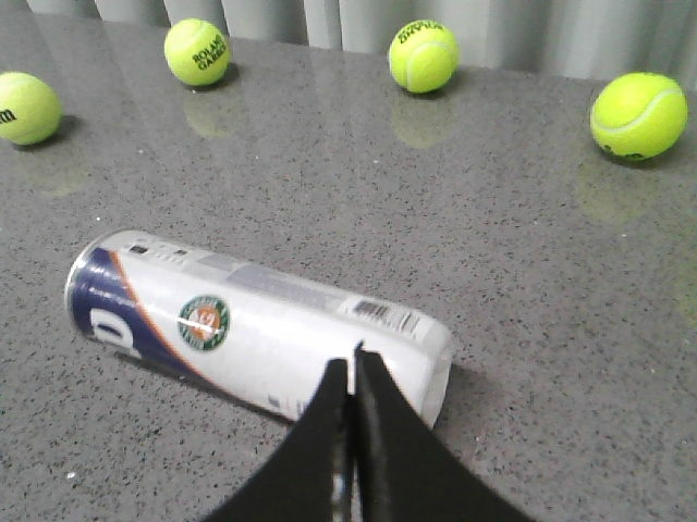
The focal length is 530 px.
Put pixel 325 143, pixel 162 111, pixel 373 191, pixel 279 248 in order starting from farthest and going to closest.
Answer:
pixel 162 111 → pixel 325 143 → pixel 373 191 → pixel 279 248

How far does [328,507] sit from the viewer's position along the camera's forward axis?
0.064 m

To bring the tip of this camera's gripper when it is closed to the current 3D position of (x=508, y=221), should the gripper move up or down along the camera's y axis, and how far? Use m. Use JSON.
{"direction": "up", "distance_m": 0.053}

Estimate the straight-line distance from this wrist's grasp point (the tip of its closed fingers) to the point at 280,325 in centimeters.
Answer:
14.7

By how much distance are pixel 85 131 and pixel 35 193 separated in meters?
0.102

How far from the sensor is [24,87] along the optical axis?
0.508m

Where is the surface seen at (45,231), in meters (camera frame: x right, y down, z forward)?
(-0.245, -0.014, 0.442)

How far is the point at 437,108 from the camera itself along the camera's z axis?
1.750ft

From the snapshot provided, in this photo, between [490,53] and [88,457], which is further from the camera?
[490,53]

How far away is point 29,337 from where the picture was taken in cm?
36.1

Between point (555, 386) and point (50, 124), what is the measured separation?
51.1 centimetres

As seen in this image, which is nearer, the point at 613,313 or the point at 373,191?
the point at 613,313

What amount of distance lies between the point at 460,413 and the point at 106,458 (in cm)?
19.4

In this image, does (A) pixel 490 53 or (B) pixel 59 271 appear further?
(A) pixel 490 53

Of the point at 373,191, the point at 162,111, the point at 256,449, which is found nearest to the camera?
the point at 256,449

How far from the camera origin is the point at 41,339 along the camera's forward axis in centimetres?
35.9

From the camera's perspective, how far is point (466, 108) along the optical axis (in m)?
0.528

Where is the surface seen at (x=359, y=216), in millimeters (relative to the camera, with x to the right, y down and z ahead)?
(12, -25, 424)

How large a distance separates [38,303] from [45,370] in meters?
0.063

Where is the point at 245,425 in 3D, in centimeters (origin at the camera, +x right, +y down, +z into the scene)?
(-5.6, 9.9, 30.2)

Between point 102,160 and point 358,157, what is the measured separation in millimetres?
244

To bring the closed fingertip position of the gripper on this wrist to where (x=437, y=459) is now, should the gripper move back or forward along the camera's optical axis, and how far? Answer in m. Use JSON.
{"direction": "back", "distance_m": 0.042}

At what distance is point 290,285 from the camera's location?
0.917 feet

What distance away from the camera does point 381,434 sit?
0.266ft

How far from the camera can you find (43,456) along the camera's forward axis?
0.979 ft

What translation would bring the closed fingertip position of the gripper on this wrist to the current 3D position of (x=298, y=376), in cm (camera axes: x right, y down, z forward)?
(-2.5, 2.8, 13.5)

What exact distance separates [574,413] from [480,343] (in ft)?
0.208
